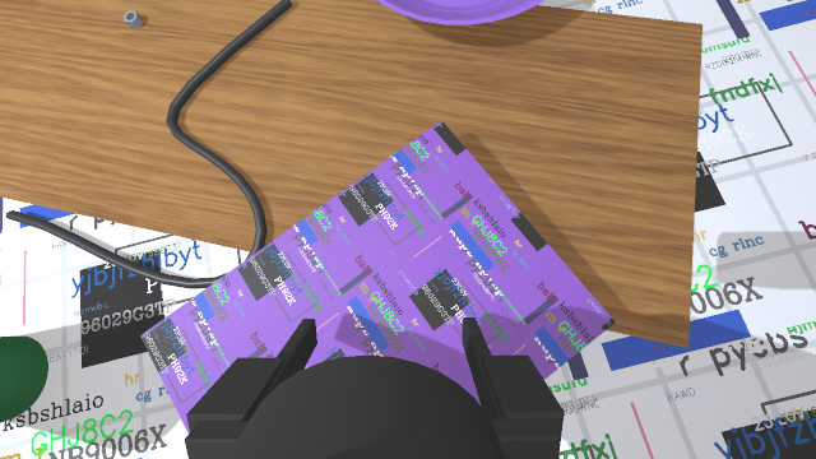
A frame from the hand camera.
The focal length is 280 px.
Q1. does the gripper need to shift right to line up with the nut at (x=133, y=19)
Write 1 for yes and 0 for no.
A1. 0

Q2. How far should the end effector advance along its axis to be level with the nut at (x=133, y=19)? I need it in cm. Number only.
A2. 11.8

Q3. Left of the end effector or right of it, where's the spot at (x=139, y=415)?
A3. left

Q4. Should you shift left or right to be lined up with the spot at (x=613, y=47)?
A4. right

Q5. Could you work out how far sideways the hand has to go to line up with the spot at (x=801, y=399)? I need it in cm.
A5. right by 20.9

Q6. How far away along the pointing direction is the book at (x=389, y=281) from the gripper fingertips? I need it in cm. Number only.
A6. 1.8

